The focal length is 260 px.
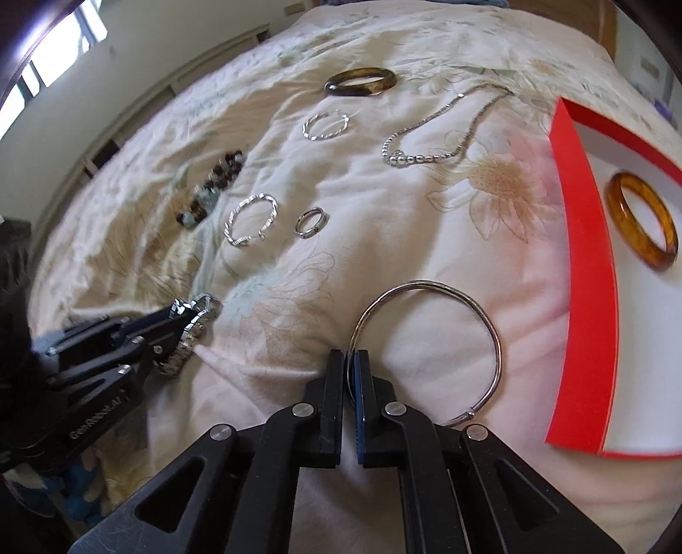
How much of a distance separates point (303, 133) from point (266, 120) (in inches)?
2.59

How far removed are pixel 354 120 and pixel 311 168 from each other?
6.6 cm

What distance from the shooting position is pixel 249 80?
298 mm

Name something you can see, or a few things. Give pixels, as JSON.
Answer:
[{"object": "thin silver bangle", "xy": [471, 304]}, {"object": "amber bangle", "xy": [643, 226]}, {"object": "red box", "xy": [588, 255]}]

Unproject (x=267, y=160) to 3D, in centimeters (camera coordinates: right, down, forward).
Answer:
(-6.3, -10.4, 18.4)

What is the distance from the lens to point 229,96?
0.905ft

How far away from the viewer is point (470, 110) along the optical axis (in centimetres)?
15.0

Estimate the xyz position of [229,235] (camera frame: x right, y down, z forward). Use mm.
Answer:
(-76, -36, 155)

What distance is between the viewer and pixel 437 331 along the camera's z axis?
10.6 centimetres

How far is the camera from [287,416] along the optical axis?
0.229 ft

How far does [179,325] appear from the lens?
0.438 feet

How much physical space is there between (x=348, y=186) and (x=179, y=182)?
0.527ft

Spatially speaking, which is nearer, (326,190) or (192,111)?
(326,190)

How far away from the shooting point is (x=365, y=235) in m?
0.126

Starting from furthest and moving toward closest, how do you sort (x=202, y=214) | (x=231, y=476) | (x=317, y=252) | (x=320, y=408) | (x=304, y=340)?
1. (x=202, y=214)
2. (x=317, y=252)
3. (x=304, y=340)
4. (x=320, y=408)
5. (x=231, y=476)

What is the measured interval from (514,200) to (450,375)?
9.9 cm

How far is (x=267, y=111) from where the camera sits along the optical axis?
0.217 metres
